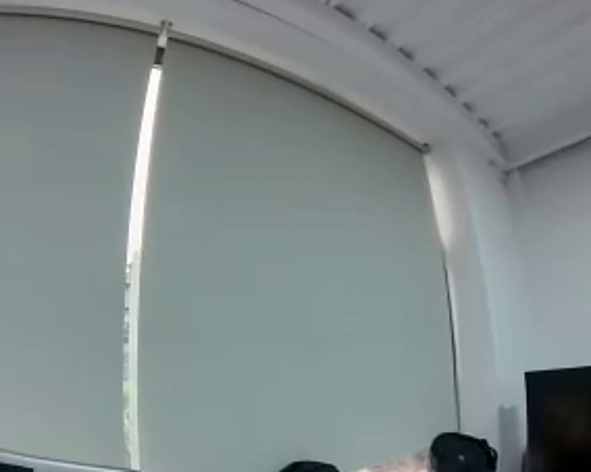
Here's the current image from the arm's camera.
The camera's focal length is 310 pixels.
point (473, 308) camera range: 5.5 ft
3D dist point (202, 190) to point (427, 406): 4.7 ft
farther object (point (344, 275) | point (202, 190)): Point (344, 275)
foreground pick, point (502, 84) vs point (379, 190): Point (379, 190)
